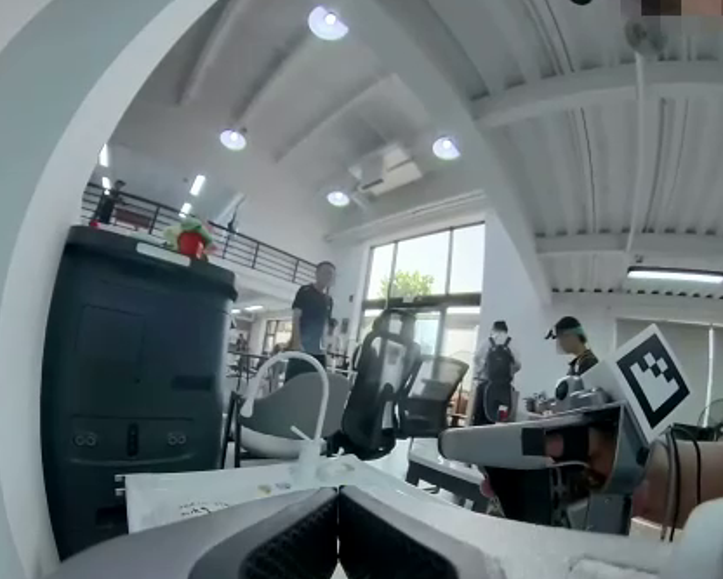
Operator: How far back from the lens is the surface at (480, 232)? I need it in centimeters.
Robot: 586.3 cm
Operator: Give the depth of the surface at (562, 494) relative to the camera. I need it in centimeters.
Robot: 12.8 cm
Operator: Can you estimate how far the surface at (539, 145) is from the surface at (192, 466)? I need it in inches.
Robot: 110.7 in
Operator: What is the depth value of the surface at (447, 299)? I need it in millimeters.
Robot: 5887 mm
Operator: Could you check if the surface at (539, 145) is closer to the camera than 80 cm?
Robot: nope
